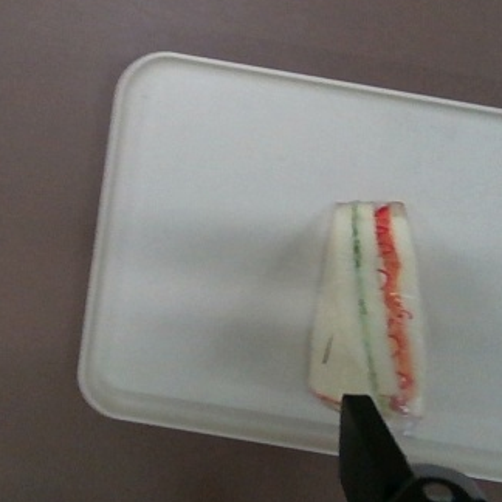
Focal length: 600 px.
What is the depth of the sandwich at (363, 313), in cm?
41.3
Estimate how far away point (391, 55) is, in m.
0.400
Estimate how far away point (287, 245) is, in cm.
42.2
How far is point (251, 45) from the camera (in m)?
0.403
